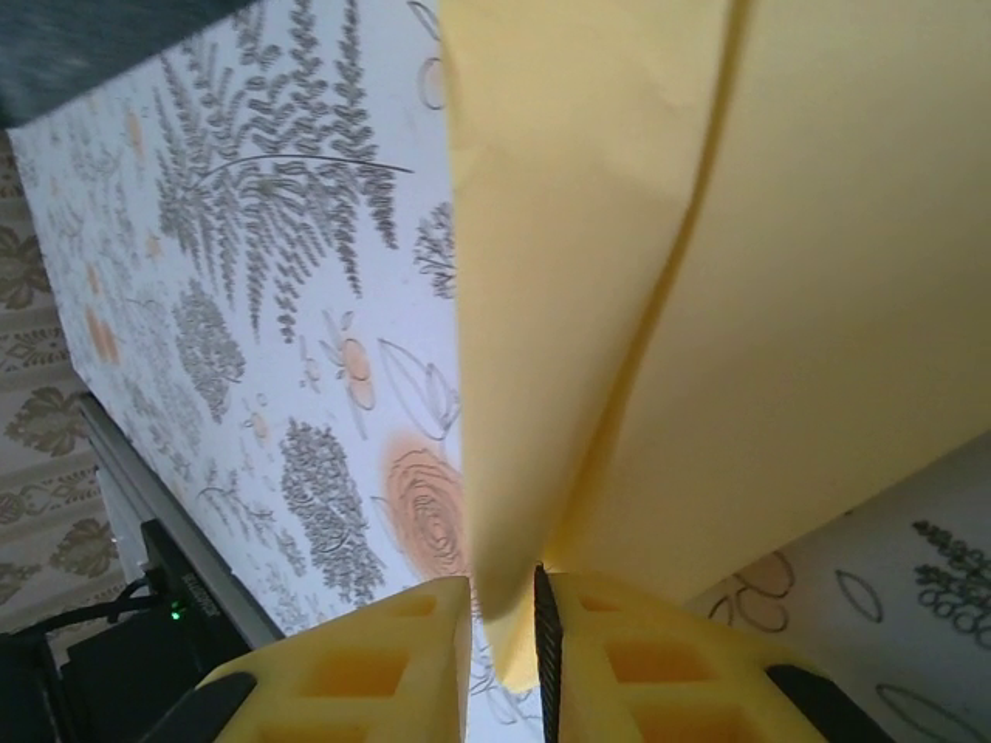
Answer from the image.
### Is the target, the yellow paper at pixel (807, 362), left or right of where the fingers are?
Right.

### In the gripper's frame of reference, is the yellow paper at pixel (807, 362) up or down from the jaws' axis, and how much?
Up by 1.8 inches.

